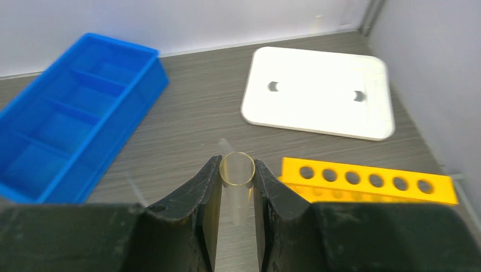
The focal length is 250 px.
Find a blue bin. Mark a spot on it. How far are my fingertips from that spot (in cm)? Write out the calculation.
Where the fingertips would meet: pixel (236, 164), depth ≈ 14.9 cm
Blue bin: pixel (71, 120), depth ≈ 52.1 cm
Forward = object depth - fingertip depth = 52.1 - 14.9 = 37.2 cm
Right of the fingertips ≈ -36.3 cm
Down from the fingertips ≈ -5.2 cm
Straight-line distance = √(forward² + right² + down²) = √(37.2² + (-36.3)² + (-5.2)²) = 52.2 cm
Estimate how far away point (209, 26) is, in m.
0.591
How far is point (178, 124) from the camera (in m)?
0.509
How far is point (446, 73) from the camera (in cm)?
44.1
